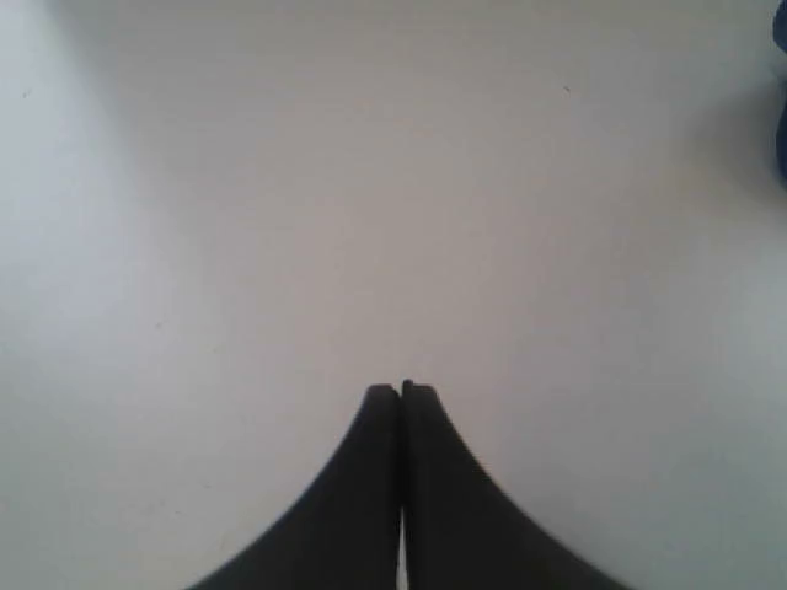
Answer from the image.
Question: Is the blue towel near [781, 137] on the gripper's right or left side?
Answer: right

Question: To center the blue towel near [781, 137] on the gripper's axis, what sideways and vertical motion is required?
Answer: right: 21.2 centimeters and up: 2.1 centimeters

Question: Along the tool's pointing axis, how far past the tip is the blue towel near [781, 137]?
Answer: approximately 23.8 centimeters

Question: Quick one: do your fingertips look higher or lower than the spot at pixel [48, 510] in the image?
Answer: higher

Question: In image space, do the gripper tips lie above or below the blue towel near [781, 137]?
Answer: below

